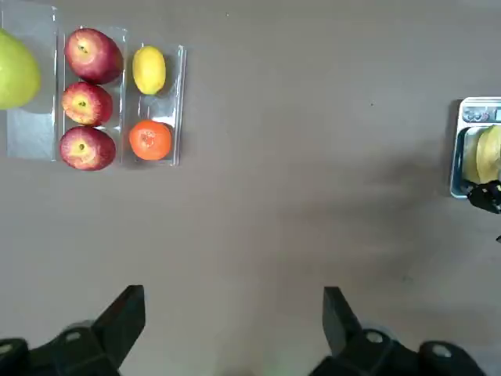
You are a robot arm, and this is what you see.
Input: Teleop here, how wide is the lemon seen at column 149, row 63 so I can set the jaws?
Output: 56 millimeters
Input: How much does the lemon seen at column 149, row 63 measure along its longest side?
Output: 82 millimeters
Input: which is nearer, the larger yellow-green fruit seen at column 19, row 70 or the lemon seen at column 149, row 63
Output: the larger yellow-green fruit
